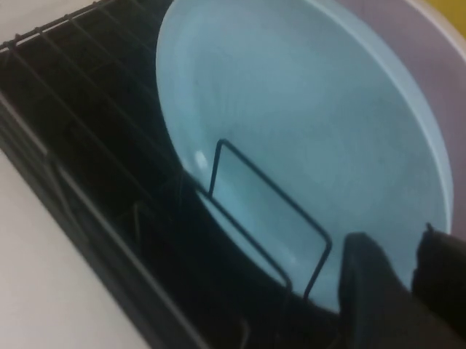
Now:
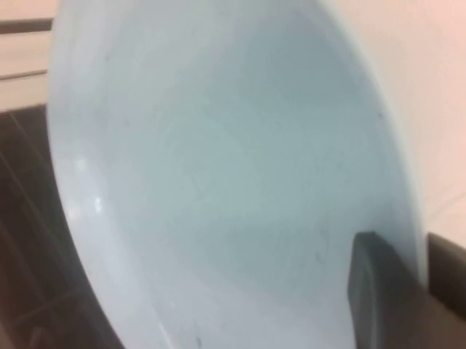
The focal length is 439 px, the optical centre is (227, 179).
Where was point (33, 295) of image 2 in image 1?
[131, 196]
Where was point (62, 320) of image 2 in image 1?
[166, 215]
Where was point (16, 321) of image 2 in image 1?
[119, 222]
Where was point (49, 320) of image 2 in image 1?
[153, 217]
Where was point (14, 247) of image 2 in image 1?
[101, 153]
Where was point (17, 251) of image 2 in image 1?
[106, 156]
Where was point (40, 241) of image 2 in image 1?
[126, 143]
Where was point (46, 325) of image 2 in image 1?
[151, 222]
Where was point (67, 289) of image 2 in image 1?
[164, 185]
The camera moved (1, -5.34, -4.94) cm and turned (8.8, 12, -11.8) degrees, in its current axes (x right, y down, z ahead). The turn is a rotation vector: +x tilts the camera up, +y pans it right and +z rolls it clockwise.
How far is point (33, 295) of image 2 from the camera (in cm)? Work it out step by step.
Match in image 1: (131, 196)
Lens distortion: small
Corrected for the turn = (131, 196) rotated by (-8.8, -12, 11.8) degrees = (18, 236)
Parallax in y = 236 - 295 = -59 px
Pixels from centre = 236 - 179 = 57 px
Depth = (focal length · move down - pixels from centre · move ahead) / parallax = (439 · (-5.34) - 57 · (-4.94)) / (-59) = (-2344.26 - (-281.58)) / (-59) = -2062.68 / (-59) = 35.0 cm
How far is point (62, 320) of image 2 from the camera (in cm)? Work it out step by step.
Match in image 1: (166, 215)
Lens distortion: small
Corrected for the turn = (166, 215) rotated by (-8.8, -12, 11.8) degrees = (52, 264)
Parallax in y = 264 - 320 = -56 px
Pixels from centre = 264 - 179 = 85 px
Depth = (focal length · move down - pixels from centre · move ahead) / parallax = (439 · (-5.34) - 85 · (-4.94)) / (-56) = (-2344.26 - (-419.9)) / (-56) = -1924.36 / (-56) = 34.4 cm
